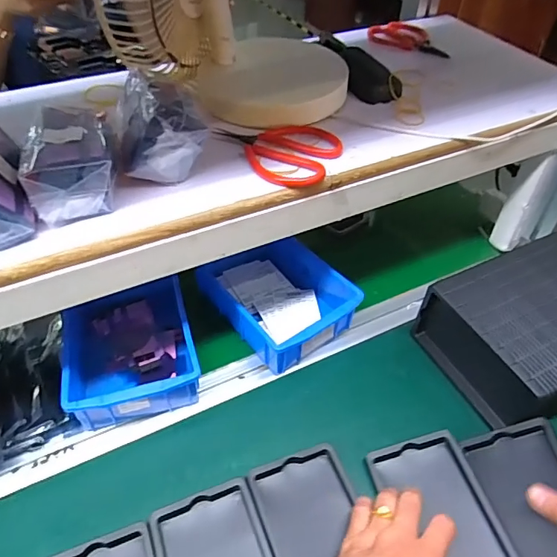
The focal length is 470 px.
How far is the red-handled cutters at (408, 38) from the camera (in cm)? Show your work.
Edge pixels: (367, 36), (449, 55)
Real size: about 11.9 cm
Size in the image = sqrt((449 - 367)^2 + (55 - 36)^2) = 84 px
Depth = focal length * real size / size in the image = 470 * 11.9 / 84 = 66.6 cm
